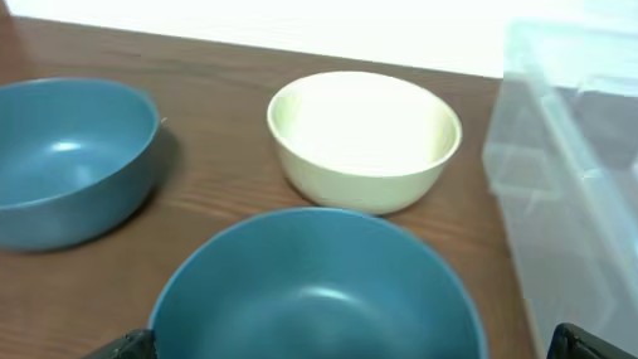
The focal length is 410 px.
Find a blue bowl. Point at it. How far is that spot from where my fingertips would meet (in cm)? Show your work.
Where the fingertips would meet: pixel (340, 347), depth ≈ 9.5 cm
Blue bowl: pixel (315, 324), depth ≈ 27.1 cm
Forward = object depth - fingertip depth = 27.1 - 9.5 = 17.6 cm
Right of the fingertips ≈ -1.9 cm
Down from the fingertips ≈ 4.6 cm
Distance = √(forward² + right² + down²) = √(17.6² + (-1.9)² + 4.6²) = 18.3 cm
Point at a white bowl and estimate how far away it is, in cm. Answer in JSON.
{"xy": [365, 131], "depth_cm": 43.5}
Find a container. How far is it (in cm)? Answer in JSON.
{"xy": [614, 158], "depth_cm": 43.7}
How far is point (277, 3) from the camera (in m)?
0.556
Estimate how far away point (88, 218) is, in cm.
27.8
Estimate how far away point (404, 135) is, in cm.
41.9
